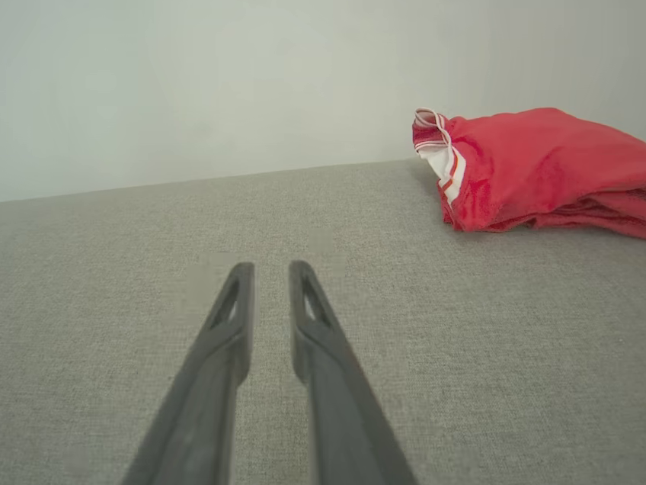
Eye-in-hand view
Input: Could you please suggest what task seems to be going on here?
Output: Possibly handling or folding fabric
Input: does the garment located at x=566, y=173 exceed 5 inches in distance from the camera
Output: yes
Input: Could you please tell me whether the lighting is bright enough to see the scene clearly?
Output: Yes, it's bright enough
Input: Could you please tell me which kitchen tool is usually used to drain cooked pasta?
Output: A colander
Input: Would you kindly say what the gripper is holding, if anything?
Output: Nothing
